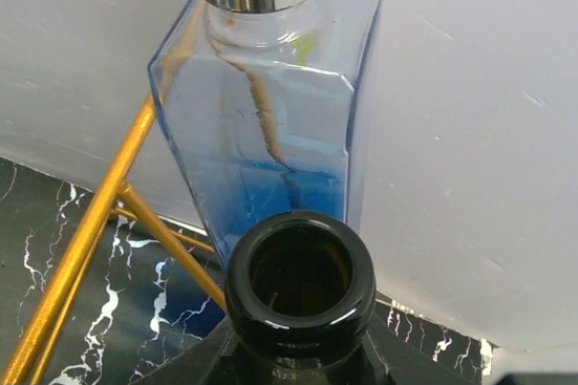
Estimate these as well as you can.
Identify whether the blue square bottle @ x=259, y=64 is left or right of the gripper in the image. left
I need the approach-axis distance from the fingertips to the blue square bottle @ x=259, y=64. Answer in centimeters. 3.2
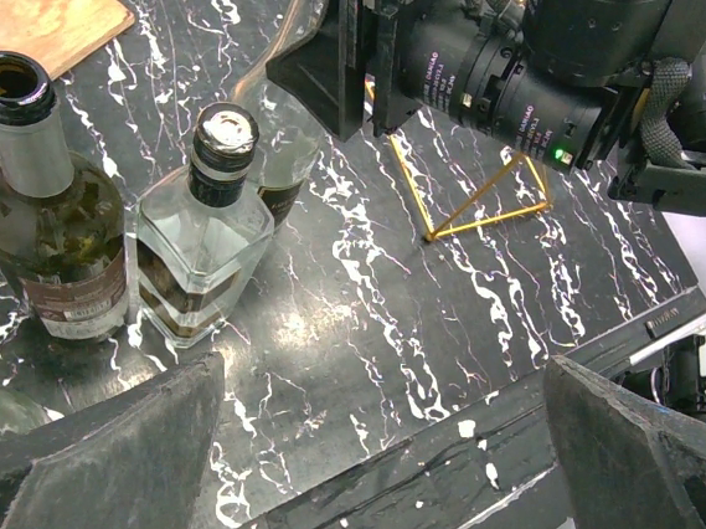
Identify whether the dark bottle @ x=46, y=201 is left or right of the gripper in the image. left
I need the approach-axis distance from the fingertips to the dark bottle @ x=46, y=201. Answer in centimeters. 12.5
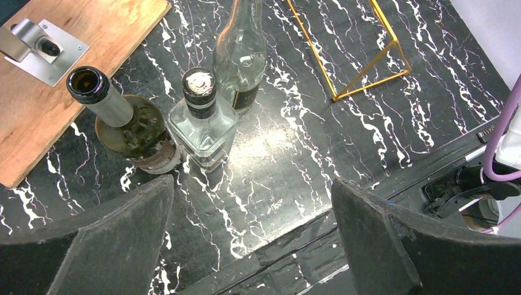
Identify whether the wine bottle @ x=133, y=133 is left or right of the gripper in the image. left
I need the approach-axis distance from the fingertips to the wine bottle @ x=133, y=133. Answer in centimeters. 11.2
